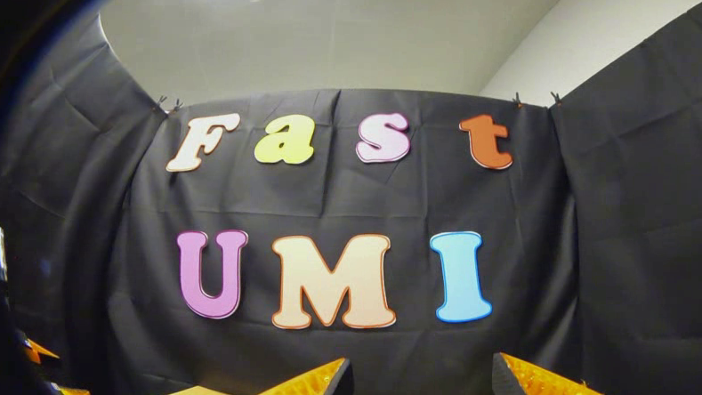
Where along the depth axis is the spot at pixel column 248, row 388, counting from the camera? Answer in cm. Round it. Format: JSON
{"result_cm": 61}
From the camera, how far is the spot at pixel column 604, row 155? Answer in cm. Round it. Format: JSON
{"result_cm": 62}
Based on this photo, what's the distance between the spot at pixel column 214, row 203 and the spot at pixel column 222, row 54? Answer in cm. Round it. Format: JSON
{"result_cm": 168}
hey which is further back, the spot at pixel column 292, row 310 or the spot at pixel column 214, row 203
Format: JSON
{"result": "spot at pixel column 214, row 203"}
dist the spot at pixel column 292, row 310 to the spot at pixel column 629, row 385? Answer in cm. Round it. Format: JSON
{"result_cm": 105}
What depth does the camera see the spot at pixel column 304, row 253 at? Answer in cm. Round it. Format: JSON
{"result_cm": 73}
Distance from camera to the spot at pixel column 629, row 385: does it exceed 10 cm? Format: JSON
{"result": true}
